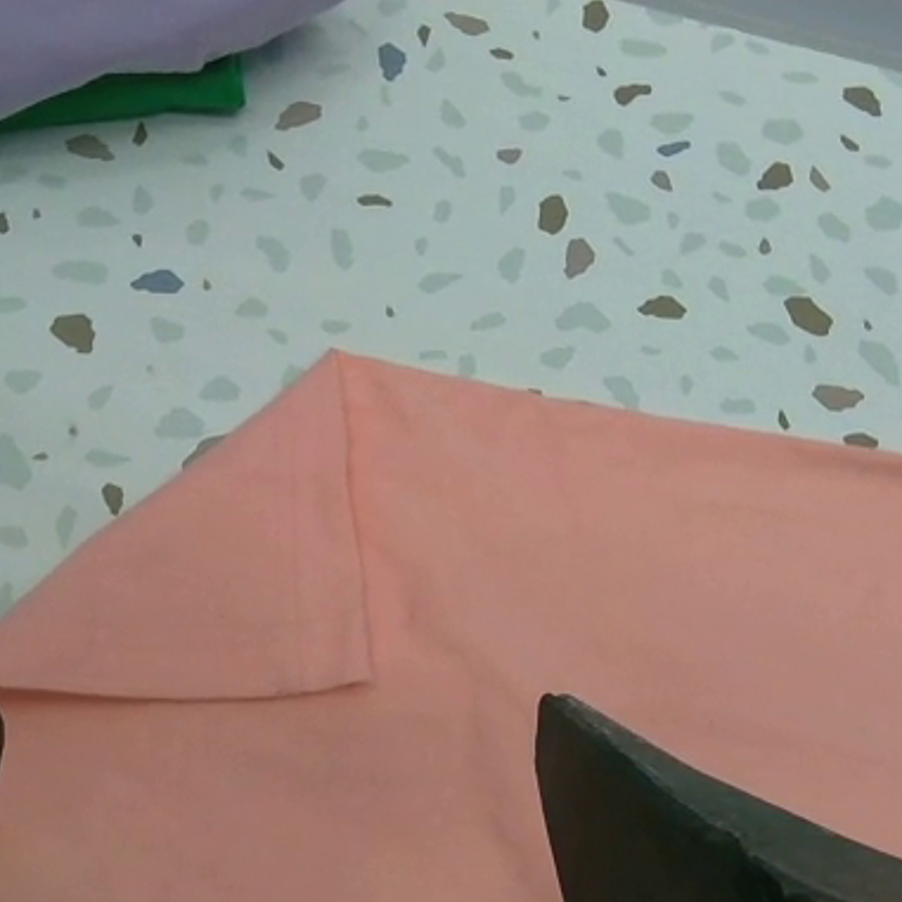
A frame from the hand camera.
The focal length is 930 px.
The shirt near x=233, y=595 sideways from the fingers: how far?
0.019 meters to the left
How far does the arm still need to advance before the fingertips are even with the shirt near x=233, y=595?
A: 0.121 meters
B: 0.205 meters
A
